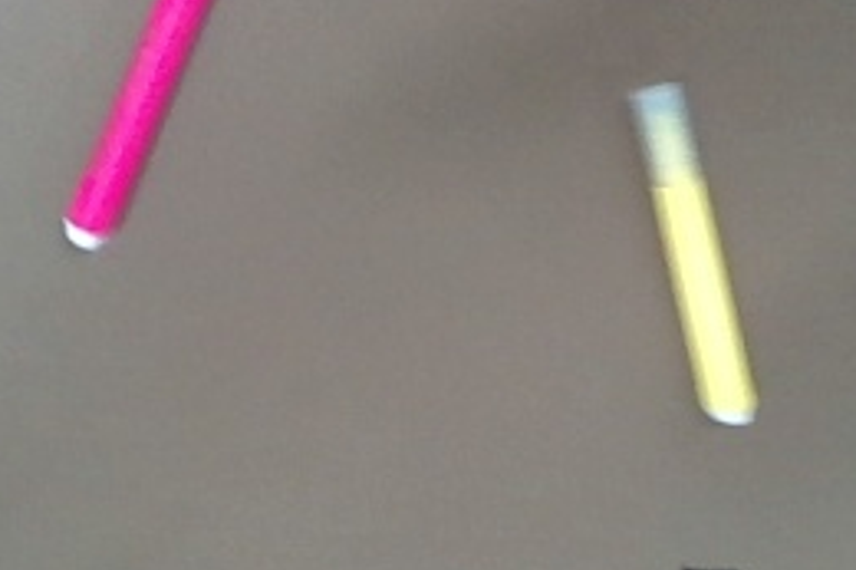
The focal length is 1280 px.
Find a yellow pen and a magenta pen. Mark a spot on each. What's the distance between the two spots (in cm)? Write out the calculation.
Yellow pen: at (696, 255), depth ≈ 46.3 cm
Magenta pen: at (156, 74), depth ≈ 42.7 cm
Offset in the image plane ≈ 19.9 cm
Depth offset = 46.3 - 42.7 = 3.6 cm
Distance = √(offset in the image plane² + depth offset²) = √(19.9² + 3.6²) = 20.2 cm
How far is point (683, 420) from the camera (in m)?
0.483
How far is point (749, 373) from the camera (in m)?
0.482
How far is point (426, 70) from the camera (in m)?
0.442
